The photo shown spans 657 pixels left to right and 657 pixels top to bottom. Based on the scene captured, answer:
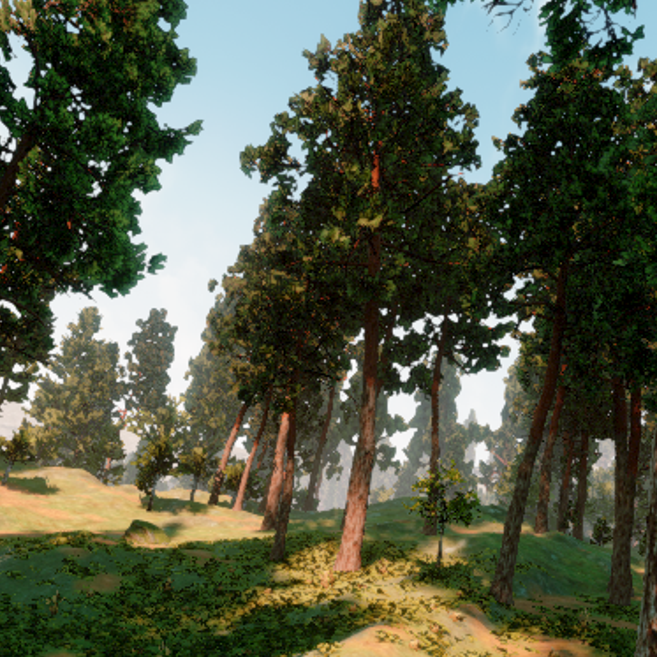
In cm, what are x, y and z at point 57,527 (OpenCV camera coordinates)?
(-1928, 1425, 3895)

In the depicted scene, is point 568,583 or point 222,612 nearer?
point 222,612

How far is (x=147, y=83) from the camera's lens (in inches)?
842

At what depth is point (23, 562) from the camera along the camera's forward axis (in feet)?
84.8

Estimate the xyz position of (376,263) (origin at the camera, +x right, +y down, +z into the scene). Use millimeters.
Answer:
(2899, -3818, 34809)

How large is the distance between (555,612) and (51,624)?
23.7 metres

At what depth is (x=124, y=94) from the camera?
20776mm

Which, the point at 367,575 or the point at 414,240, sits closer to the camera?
the point at 367,575

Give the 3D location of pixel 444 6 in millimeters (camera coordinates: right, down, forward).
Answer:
(4128, -11323, 21081)

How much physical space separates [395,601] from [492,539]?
742 inches

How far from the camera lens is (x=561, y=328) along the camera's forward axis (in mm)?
28804

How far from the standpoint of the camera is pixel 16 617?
841 inches

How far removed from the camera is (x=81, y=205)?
2074 cm

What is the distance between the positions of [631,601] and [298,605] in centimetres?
2252

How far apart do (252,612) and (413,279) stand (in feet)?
99.4

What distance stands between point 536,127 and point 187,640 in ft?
100

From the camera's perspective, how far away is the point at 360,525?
30322mm

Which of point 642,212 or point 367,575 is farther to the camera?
point 367,575

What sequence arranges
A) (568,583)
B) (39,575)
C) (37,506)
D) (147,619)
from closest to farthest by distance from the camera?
(147,619) < (39,575) < (568,583) < (37,506)

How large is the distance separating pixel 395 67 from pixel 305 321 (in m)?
15.7

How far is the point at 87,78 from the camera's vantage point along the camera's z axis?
68.6 ft

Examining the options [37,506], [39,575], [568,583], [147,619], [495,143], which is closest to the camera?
[147,619]

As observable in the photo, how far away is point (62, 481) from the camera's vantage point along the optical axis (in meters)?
54.6
